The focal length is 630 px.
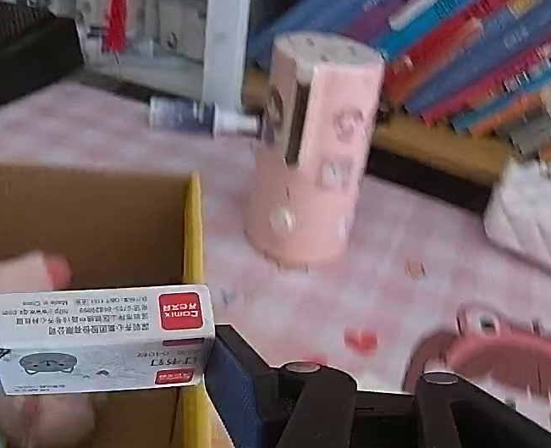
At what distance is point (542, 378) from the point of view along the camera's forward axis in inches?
16.55

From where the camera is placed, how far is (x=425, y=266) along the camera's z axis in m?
0.515

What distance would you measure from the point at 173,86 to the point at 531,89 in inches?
16.63

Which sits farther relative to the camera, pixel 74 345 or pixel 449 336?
pixel 449 336

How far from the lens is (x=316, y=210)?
46.0cm

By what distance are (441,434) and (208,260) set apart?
401 millimetres

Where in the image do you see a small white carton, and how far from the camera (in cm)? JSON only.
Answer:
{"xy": [101, 342], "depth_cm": 12.6}

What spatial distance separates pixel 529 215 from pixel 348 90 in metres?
0.215

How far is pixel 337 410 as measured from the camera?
0.088 meters

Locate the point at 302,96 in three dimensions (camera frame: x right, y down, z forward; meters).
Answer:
(0.019, -0.083, 0.413)

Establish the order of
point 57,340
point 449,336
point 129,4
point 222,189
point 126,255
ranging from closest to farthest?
1. point 57,340
2. point 126,255
3. point 449,336
4. point 222,189
5. point 129,4

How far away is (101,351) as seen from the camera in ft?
0.416

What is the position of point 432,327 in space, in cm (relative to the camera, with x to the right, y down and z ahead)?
(11.7, 7.5, 45.2)

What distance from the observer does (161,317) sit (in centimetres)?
13.2

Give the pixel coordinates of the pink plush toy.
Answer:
(28, 283)

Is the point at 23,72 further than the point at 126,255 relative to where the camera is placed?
Yes

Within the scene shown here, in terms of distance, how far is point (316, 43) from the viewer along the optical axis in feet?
1.457

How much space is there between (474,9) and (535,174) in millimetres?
176

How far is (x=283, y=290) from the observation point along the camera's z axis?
460mm
